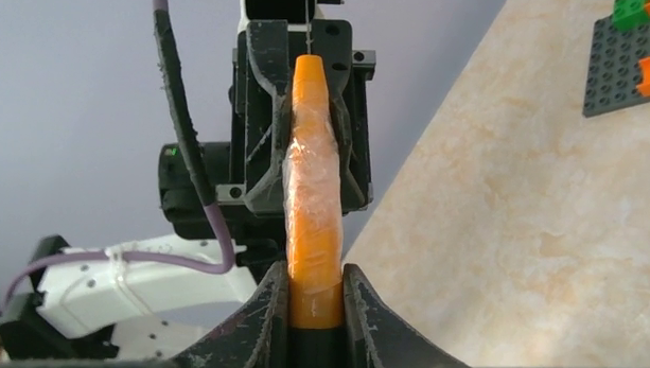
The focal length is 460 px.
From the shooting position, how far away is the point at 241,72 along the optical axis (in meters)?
0.239

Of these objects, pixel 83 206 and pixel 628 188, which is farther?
pixel 83 206

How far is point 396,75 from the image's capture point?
766mm

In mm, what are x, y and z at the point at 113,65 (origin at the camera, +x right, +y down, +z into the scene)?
(-289, -162, 641)

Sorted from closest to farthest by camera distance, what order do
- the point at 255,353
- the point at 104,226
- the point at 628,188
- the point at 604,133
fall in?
the point at 255,353, the point at 628,188, the point at 604,133, the point at 104,226

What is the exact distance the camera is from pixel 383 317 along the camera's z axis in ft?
0.315

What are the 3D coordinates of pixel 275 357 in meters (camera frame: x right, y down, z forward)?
(-0.008, 0.029, 0.075)

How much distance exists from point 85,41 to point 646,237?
68.7 cm

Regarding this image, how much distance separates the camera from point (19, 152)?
0.640 metres

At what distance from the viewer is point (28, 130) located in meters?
0.634

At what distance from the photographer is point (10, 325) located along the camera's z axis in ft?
1.149

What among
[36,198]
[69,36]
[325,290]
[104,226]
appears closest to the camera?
[325,290]

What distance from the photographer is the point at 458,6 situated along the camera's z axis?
75.5cm

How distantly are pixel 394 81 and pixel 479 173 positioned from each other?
9.45 inches

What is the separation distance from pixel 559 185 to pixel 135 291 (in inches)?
17.35

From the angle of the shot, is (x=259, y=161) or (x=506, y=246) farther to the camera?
(x=506, y=246)

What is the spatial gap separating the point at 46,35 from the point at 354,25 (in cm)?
42.4

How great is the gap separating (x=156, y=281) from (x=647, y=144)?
46.7 cm

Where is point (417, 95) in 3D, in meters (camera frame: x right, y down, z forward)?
(0.158, -0.149, 0.789)

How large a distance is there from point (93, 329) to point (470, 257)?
0.418m

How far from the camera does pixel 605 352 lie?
1.269 ft

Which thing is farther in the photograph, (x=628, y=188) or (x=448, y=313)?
(x=448, y=313)

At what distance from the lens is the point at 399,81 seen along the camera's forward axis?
771 millimetres
